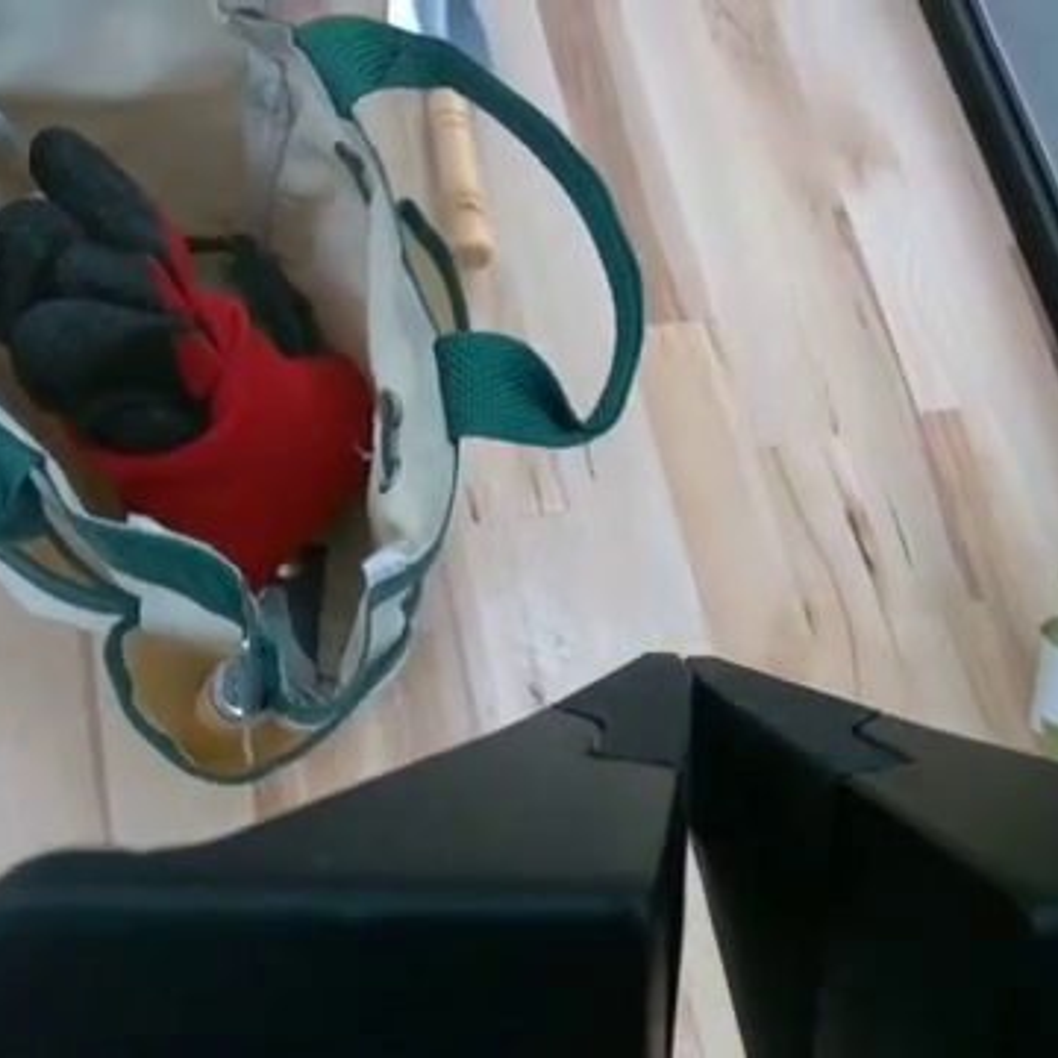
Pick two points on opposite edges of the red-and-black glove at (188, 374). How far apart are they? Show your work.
Physical size ≈ 12.4 cm
Opposite edges: (9, 205), (336, 514)
Size in the image = √((336 - 9)² + (514 - 205)²) = 450 px
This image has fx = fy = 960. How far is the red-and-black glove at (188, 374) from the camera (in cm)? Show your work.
Depth = focal length × physical size / size in the image = 960 × 12.4 / 450 = 26.5 cm
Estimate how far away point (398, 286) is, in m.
0.239
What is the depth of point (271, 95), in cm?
27.6
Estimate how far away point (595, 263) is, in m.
0.424
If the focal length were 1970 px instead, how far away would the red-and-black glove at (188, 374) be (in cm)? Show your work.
Depth = focal length × physical size / size in the image = 1970 × 12.4 / 450 = 54.3 cm
